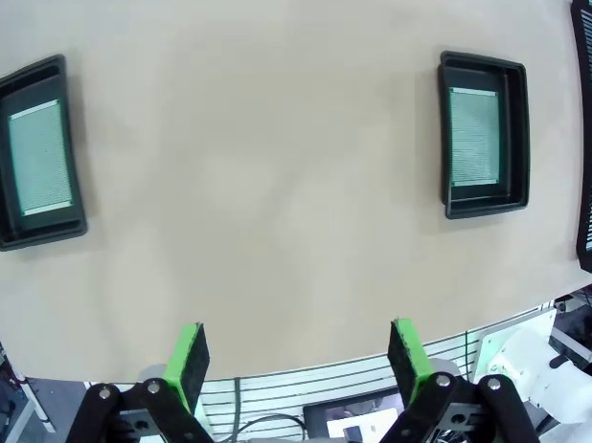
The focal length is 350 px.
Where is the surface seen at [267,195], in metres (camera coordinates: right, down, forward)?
(-0.029, -0.027, 0.359)

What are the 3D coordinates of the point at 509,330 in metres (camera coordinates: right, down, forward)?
(0.469, 0.241, 0.633)

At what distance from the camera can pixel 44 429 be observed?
1372mm

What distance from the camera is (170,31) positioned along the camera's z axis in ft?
0.985

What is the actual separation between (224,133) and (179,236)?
0.390 feet

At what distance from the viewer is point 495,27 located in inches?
13.73

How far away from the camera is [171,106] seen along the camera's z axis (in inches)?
12.62

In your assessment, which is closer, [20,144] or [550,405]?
[20,144]

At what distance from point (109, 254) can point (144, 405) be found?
300mm

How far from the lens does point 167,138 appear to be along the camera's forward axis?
328 millimetres

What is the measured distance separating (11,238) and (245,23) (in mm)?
358

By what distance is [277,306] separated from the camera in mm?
392

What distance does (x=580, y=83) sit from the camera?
38.8 centimetres

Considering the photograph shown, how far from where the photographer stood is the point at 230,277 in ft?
1.228

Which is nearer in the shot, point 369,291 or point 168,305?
point 168,305

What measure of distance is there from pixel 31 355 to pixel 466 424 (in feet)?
1.718

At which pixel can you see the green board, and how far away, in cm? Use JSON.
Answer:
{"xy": [38, 158], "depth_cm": 30.4}

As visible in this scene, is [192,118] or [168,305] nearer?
[192,118]
